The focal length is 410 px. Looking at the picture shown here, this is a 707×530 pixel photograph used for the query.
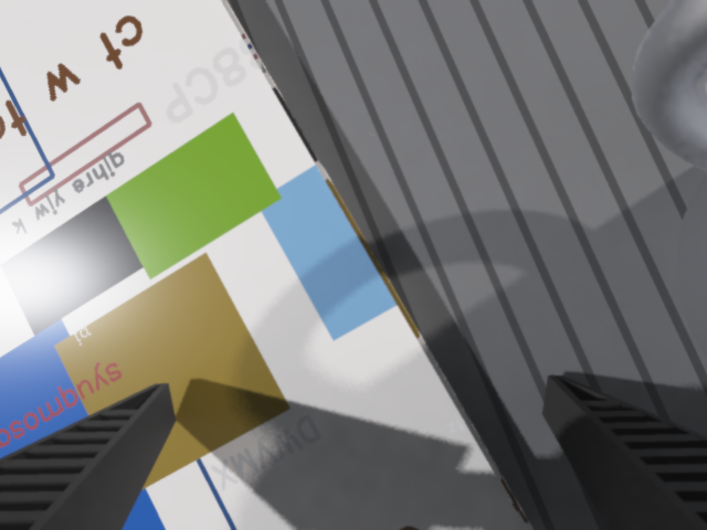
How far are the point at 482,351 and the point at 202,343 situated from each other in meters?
0.070

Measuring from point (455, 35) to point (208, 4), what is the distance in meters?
0.063

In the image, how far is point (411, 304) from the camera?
0.343 feet

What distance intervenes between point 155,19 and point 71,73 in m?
0.027

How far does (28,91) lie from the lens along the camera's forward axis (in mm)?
108

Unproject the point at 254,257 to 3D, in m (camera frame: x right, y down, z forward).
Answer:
(-0.024, -0.002, 0.100)

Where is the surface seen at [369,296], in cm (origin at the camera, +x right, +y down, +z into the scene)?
(0.4, 0.7, 9.6)

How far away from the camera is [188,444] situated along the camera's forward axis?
10.1 centimetres

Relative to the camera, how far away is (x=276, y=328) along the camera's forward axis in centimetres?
9.9

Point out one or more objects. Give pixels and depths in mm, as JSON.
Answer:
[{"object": "book", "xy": [150, 260], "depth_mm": 103}]

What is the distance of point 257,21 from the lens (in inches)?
4.37

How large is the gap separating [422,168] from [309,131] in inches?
1.24

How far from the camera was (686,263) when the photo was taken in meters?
0.094

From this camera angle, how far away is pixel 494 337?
10.2 cm

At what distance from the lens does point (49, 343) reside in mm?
106
